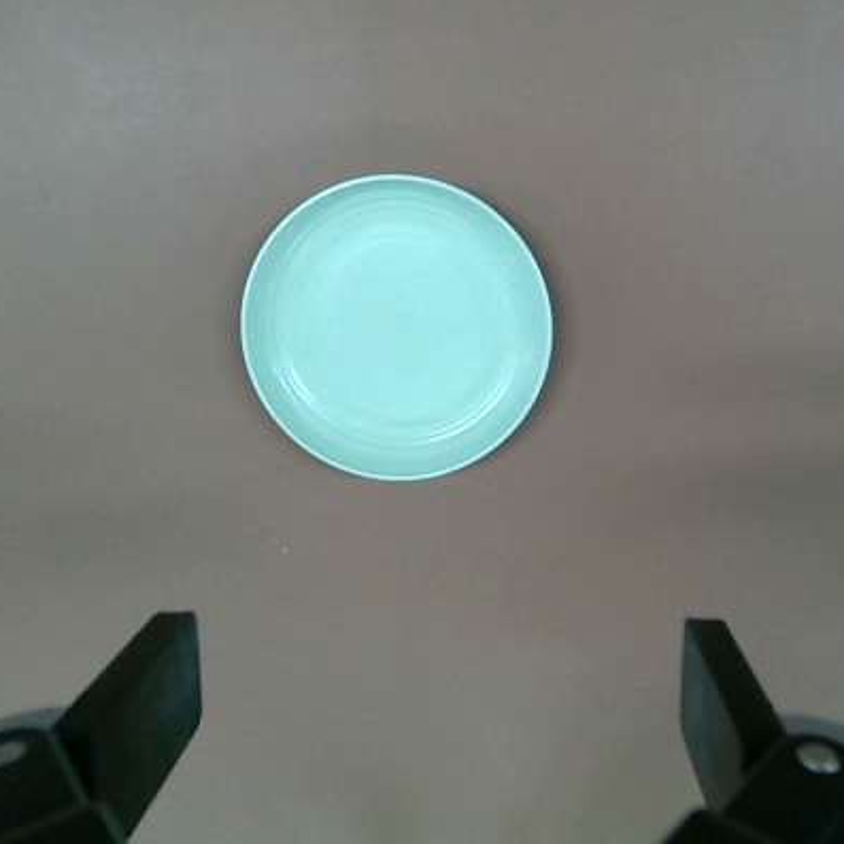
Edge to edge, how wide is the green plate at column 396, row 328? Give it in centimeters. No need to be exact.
My estimate is 20 cm.
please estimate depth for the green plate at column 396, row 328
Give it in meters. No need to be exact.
Its depth is about 0.55 m.
